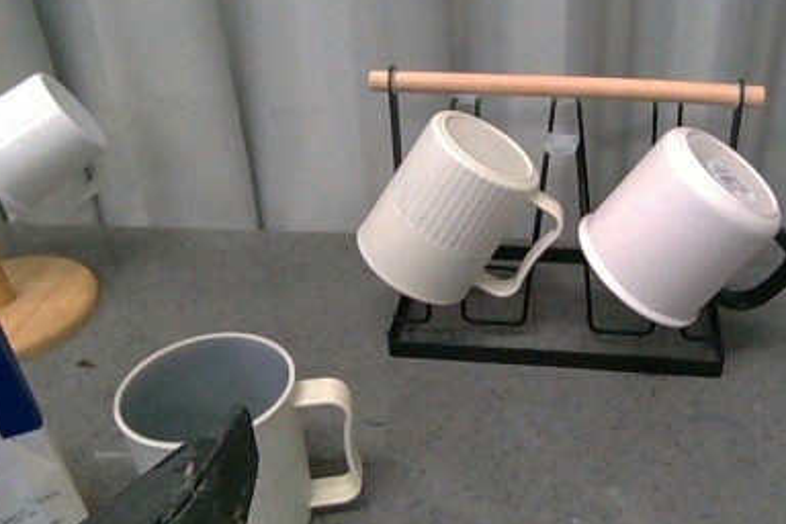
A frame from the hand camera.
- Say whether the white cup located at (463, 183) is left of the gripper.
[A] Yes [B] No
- A
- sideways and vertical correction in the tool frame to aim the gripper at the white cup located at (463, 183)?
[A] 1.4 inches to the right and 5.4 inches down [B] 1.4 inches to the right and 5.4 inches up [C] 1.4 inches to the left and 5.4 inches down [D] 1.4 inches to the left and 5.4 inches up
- C
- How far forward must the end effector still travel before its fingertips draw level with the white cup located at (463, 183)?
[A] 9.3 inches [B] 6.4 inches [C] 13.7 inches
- C
